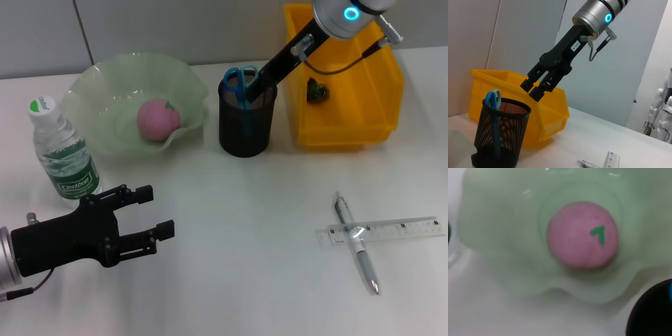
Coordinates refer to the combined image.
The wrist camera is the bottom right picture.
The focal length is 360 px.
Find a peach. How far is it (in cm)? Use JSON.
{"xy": [583, 234], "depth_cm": 31.0}
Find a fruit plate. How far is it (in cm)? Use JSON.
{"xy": [500, 180], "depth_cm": 37.3}
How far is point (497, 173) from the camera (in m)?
0.37
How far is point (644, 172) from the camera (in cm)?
38.1
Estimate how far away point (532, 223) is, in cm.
38.0
